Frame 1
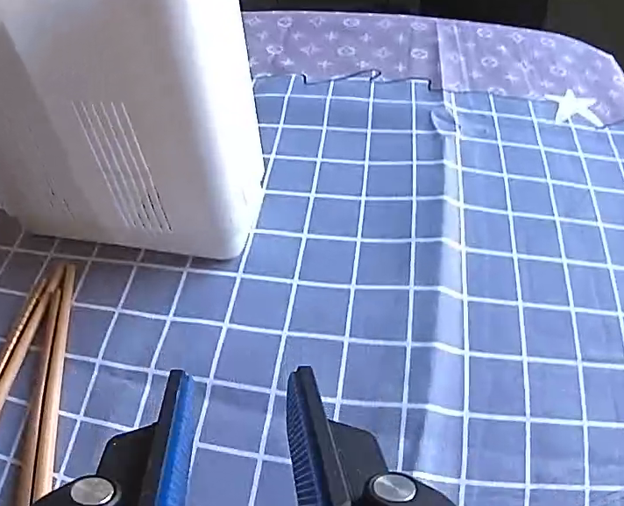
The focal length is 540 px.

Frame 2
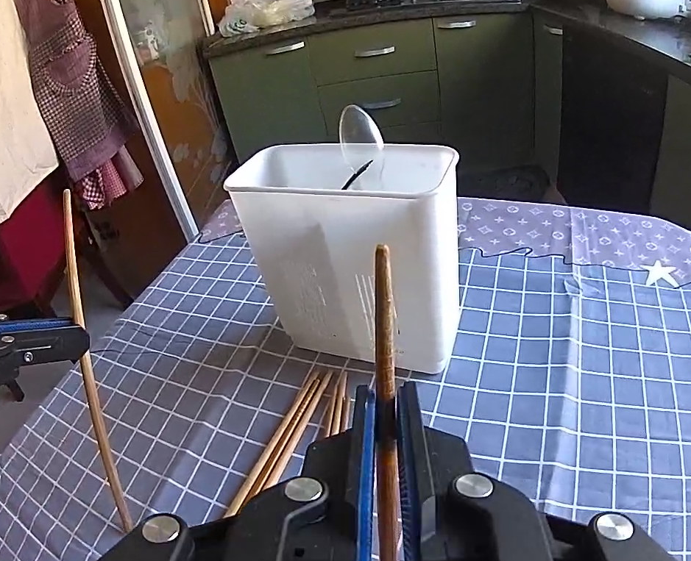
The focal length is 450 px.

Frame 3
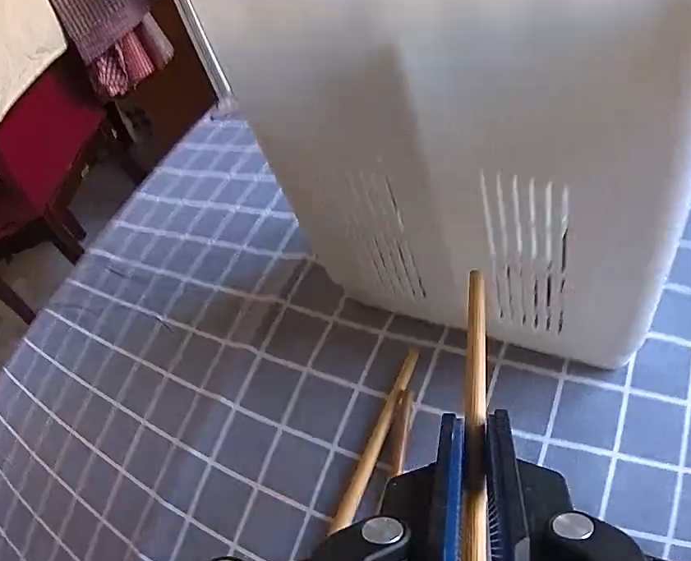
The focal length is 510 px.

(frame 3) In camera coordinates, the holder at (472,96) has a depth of 106 mm.
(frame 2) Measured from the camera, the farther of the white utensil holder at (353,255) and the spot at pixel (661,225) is the spot at pixel (661,225).
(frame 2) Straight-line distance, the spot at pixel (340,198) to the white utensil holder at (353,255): 42 mm.
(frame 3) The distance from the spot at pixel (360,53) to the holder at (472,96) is 29 mm.
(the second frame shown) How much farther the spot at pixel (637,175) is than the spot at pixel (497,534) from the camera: 933 mm.
